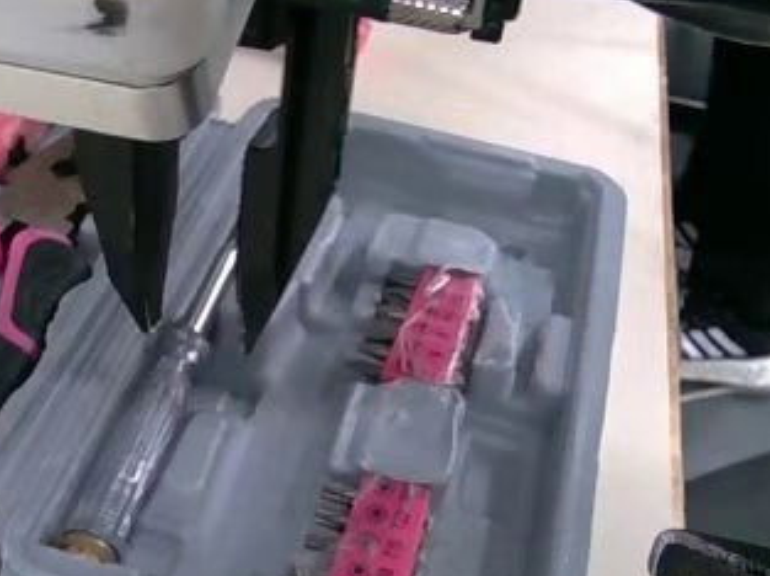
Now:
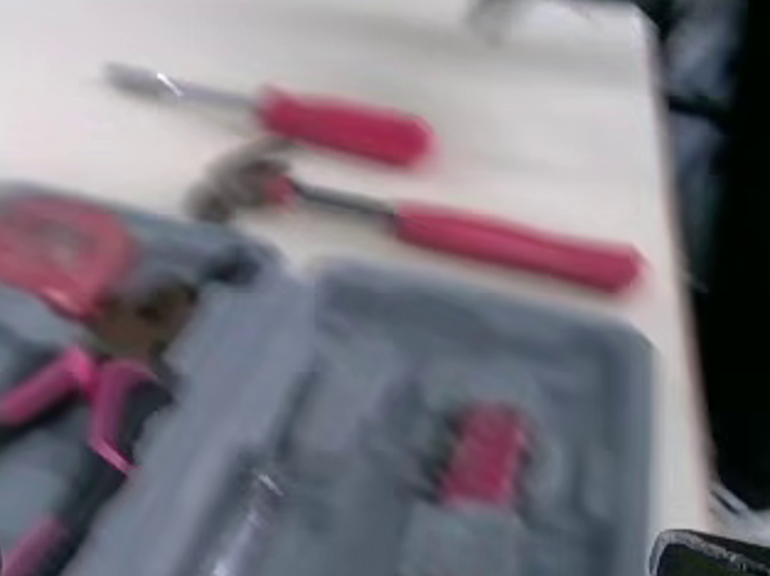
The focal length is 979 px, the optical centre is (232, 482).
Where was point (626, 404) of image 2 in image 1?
[592, 263]
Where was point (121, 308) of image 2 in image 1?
[35, 164]
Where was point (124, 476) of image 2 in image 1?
[34, 360]
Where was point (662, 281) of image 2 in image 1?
[644, 119]
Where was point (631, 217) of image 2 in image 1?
[613, 46]
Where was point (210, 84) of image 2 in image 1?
out of view
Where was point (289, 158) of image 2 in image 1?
out of view
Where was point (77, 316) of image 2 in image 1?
out of view
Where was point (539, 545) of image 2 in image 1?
[486, 426]
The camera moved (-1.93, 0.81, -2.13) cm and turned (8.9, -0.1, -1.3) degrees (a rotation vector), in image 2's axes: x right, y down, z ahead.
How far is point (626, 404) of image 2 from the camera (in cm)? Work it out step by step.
In image 1: (592, 263)
Lens distortion: small
With the camera's turn undone = (592, 263) rotated by (-8.9, 0.1, 1.3) degrees = (589, 426)
Parallax in x = 589 - 626 = -37 px
Pixels from centre = 589 - 232 = 357 px
Depth = (focal length * move right - pixels from centre * move ahead) / parallax = (979 * (-1.93) - 357 * (-2.13)) / (-37) = (-1889.47 - (-760.41)) / (-37) = -1129.06 / (-37) = 30.5 cm
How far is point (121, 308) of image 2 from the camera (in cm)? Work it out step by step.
In image 1: (35, 164)
Lens distortion: small
With the camera's turn undone = (35, 164) rotated by (-8.9, 0.1, 1.3) degrees = (49, 321)
Parallax in x = 49 - 121 = -72 px
Pixels from centre = 49 - 232 = -183 px
Depth = (focal length * move right - pixels from centre * move ahead) / parallax = (979 * (-1.93) - (-183) * (-2.13)) / (-72) = (-1889.47 - 389.79) / (-72) = -2279.26 / (-72) = 31.7 cm
